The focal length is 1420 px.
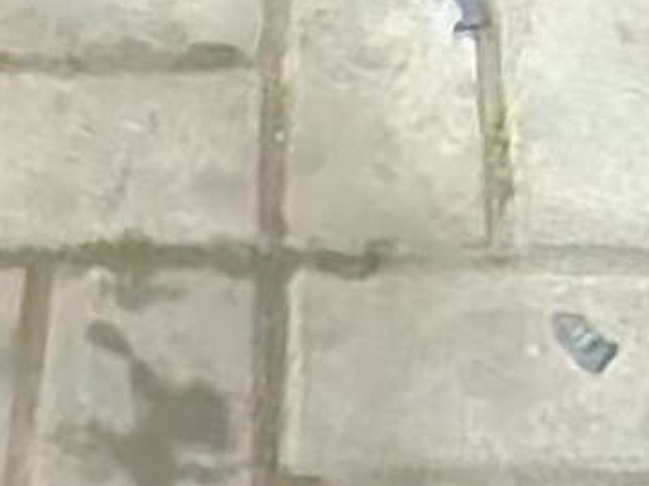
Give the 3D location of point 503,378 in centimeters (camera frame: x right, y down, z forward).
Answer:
(7.5, 5.7, 61.2)

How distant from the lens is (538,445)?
600mm

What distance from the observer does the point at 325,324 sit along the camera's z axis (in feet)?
2.03

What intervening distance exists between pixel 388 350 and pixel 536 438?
0.231 feet

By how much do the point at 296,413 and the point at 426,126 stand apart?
0.488 feet

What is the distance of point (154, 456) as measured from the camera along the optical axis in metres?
0.59

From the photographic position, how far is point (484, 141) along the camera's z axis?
0.66 meters

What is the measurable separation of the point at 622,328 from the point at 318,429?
137mm

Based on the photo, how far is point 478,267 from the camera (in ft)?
2.07

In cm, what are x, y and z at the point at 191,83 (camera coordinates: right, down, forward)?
(-6.2, -7.5, 66.1)

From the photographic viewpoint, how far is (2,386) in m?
0.60

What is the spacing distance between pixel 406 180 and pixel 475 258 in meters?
0.05

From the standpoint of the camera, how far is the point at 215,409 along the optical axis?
0.60m

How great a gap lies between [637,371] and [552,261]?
5.9 centimetres

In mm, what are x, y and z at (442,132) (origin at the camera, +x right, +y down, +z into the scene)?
(54, -51, 658)

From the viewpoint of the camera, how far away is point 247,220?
634mm

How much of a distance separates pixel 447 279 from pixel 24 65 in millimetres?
222

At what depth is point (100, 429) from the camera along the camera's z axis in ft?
1.96
